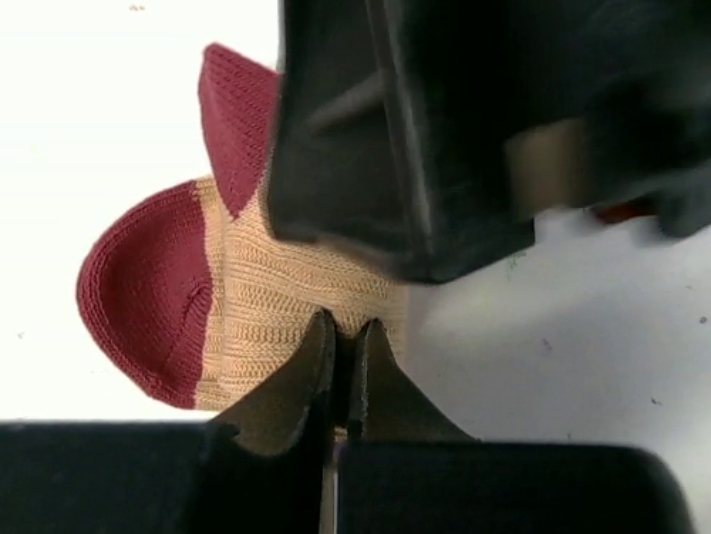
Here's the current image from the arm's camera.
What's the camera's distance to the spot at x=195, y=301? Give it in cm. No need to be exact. roughly 18 cm
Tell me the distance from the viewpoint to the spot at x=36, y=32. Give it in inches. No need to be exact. roughly 8 in
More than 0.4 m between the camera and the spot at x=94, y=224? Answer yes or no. no
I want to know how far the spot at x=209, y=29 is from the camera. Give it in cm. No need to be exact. roughly 20 cm
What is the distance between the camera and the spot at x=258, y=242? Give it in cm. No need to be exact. roughly 15 cm
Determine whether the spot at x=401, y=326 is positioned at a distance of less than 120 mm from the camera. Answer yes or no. no
